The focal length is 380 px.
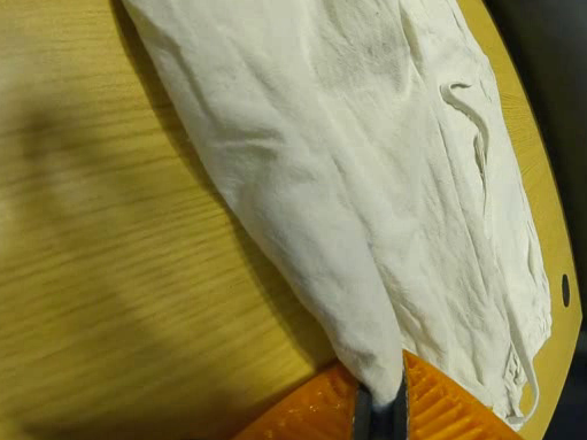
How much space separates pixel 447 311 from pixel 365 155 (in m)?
0.098

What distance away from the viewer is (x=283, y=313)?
0.414 ft

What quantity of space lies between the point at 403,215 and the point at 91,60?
14.5cm

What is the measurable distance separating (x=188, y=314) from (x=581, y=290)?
28.02 inches

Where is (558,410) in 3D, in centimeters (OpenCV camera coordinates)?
(52.9, 48.6, 53.3)

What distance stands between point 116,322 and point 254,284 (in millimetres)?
49

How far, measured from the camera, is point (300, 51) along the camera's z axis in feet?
0.472

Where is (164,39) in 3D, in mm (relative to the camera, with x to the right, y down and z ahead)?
(-47, -66, 104)

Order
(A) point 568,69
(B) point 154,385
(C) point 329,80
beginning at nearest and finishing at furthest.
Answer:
(B) point 154,385 → (C) point 329,80 → (A) point 568,69

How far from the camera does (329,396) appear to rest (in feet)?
0.357

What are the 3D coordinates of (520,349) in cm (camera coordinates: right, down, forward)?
(14.0, 9.9, 19.0)

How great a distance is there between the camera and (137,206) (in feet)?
0.342

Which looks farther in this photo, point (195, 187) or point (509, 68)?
point (509, 68)

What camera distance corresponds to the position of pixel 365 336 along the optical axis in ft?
0.393

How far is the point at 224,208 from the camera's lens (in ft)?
0.398

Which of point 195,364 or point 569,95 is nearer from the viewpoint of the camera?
point 195,364

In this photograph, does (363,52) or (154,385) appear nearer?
(154,385)

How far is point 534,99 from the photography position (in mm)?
492

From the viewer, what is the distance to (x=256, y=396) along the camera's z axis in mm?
113

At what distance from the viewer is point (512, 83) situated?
1.462 ft

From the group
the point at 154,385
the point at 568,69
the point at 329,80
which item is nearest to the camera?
the point at 154,385

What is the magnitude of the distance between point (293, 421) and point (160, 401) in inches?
1.62

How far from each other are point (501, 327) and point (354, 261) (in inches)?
5.03
